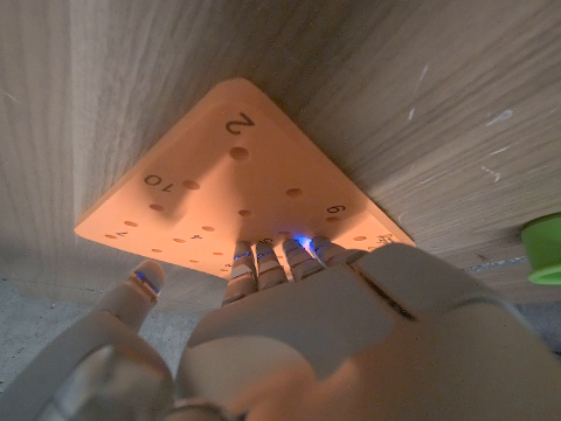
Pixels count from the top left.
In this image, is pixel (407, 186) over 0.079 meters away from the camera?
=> Yes
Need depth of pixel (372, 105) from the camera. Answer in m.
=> Close to 0.084 meters.
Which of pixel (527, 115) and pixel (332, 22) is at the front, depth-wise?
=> The nearer one is pixel (332, 22).
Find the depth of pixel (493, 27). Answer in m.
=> I'd estimate 0.065 meters.
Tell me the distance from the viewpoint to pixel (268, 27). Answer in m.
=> 0.065 meters from the camera.
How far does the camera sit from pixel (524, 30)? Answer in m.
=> About 0.065 meters.
